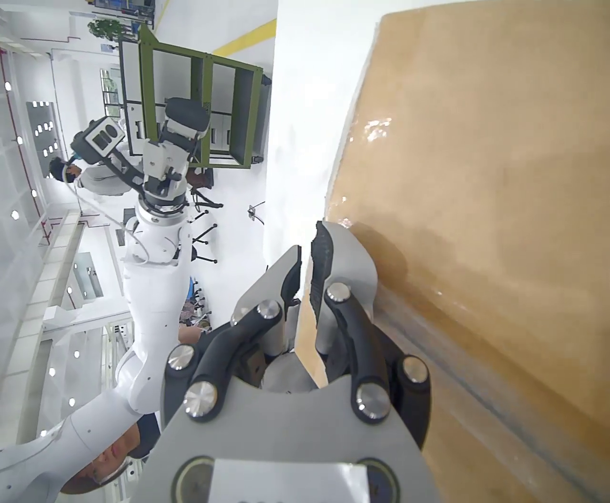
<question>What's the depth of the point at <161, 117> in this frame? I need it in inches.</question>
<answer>59 inches</answer>
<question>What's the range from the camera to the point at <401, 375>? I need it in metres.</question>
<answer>0.07 metres</answer>
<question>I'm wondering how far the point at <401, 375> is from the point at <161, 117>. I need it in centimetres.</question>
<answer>193 centimetres</answer>
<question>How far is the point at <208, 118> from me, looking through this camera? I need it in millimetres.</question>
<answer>320 millimetres</answer>
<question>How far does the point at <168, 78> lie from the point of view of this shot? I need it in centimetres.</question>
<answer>131 centimetres</answer>
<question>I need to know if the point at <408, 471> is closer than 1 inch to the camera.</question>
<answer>No</answer>
